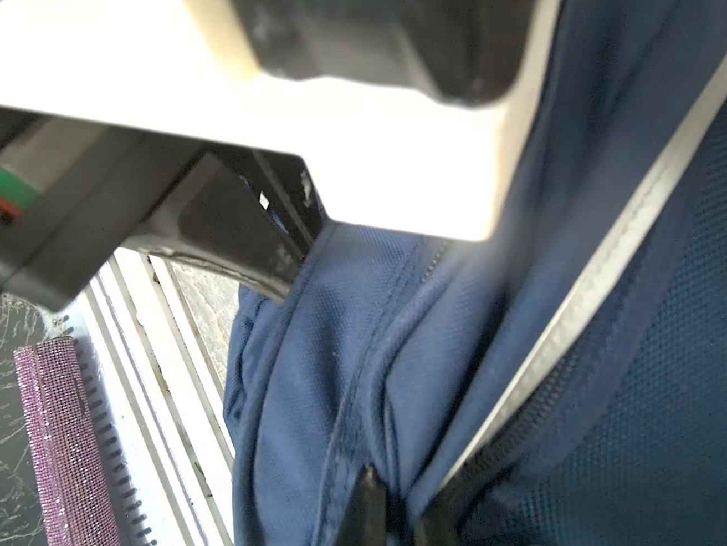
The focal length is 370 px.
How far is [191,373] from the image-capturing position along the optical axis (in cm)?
33.1

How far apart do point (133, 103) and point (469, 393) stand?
8.6 cm

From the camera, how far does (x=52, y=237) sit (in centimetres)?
8.8

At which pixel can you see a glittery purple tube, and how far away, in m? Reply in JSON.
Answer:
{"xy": [65, 467], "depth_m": 0.313}

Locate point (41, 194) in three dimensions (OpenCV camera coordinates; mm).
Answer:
(-69, -16, 87)

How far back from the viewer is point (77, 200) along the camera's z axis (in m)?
0.09

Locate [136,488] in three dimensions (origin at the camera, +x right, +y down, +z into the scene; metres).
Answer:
(-0.191, 0.172, 0.338)

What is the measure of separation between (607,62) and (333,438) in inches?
4.86

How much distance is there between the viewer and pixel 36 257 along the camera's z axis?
8.7 centimetres

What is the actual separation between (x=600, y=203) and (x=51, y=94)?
11.4 cm

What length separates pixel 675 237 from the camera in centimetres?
9.0

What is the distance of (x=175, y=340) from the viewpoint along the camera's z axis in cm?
33.5

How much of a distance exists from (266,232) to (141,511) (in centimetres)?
34.1

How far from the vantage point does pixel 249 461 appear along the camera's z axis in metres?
0.13

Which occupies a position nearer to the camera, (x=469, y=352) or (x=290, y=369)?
(x=469, y=352)

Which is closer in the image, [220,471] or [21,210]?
[21,210]

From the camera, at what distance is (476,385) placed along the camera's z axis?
0.288 ft

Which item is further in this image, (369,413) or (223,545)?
(223,545)
